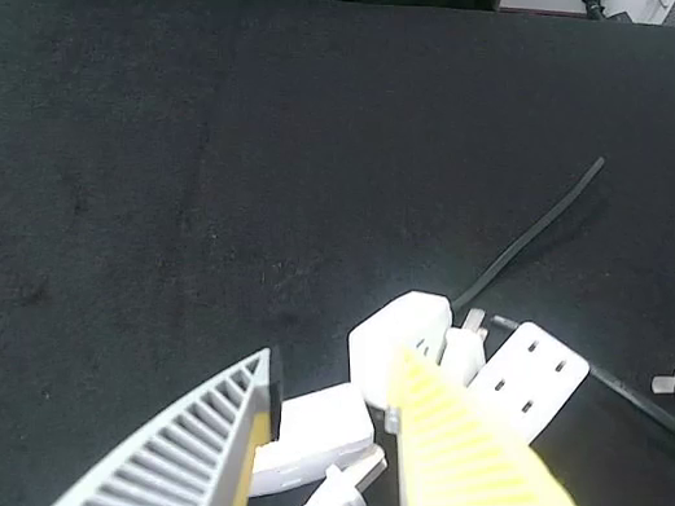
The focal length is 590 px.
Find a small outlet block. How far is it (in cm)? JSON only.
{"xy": [311, 434], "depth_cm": 19.7}
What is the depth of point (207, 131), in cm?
32.3
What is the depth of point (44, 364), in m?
0.24
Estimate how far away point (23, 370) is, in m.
0.23
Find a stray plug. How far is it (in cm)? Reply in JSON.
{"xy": [341, 484], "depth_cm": 19.7}
